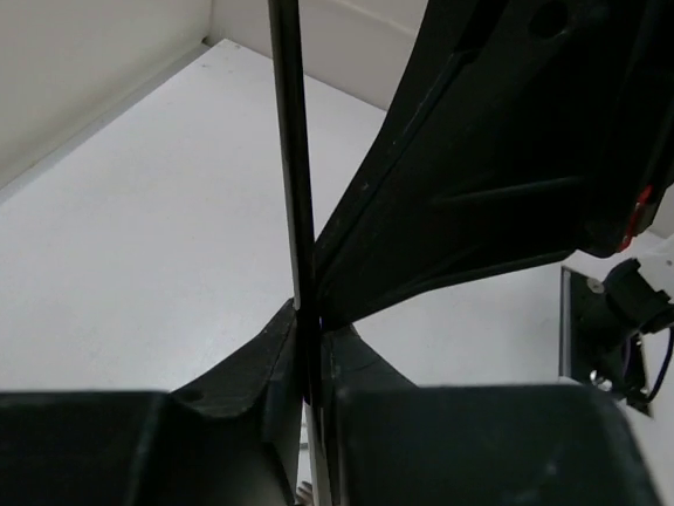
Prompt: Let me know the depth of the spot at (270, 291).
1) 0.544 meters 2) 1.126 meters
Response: 1

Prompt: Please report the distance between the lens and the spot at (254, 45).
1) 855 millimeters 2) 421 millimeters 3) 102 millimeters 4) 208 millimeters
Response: 1

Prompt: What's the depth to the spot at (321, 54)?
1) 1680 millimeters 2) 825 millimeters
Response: 2

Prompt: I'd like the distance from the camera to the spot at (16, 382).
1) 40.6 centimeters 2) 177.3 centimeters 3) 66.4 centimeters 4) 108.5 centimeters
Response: 1

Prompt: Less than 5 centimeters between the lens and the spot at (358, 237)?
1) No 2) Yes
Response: 1

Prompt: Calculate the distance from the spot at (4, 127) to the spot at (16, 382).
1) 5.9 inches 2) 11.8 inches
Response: 2

